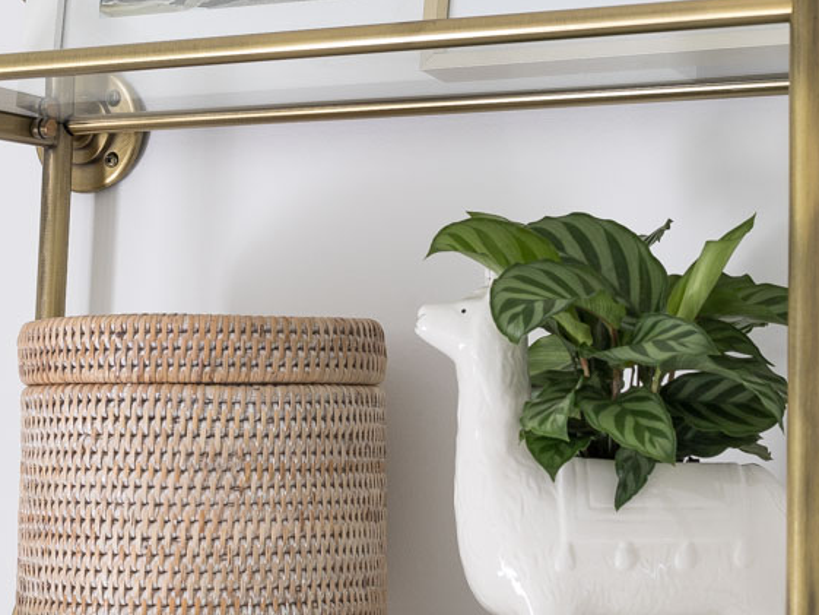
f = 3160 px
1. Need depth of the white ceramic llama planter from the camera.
1.38 m
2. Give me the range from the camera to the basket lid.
1.47 m
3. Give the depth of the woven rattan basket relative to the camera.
1.47 m
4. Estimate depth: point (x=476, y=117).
1.61 m
